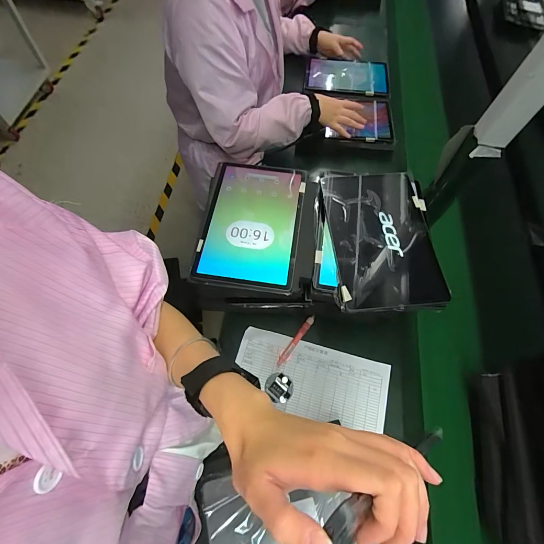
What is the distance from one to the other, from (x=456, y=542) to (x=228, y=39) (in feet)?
3.457

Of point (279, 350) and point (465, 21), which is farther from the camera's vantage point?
point (465, 21)

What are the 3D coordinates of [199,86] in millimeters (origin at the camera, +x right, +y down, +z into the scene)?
(-170, -432, 714)

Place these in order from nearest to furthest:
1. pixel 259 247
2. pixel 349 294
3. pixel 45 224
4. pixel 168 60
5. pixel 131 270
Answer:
pixel 45 224, pixel 131 270, pixel 349 294, pixel 259 247, pixel 168 60

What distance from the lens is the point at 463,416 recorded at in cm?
62.2

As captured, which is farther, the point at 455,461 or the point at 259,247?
the point at 455,461

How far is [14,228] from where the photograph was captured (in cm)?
20.4

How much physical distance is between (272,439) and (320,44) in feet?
4.042

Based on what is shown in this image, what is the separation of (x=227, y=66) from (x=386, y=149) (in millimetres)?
463

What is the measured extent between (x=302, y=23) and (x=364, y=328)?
1.037 metres

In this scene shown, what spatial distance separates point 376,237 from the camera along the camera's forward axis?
0.515m

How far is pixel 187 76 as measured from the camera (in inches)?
28.58

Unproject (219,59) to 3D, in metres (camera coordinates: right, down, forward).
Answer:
(-0.117, -0.472, 0.683)

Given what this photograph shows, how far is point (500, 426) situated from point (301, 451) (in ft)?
1.565

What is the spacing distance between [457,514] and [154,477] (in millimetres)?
533

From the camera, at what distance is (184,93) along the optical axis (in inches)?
32.36

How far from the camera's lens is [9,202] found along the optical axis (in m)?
0.204

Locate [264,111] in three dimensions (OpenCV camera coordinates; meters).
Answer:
(-0.018, -0.408, 0.778)

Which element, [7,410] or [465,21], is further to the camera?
[465,21]

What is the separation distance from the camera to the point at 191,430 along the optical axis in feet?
1.313

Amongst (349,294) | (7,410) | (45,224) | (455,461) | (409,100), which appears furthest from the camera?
(409,100)

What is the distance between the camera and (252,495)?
0.598 feet

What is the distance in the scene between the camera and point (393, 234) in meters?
0.521
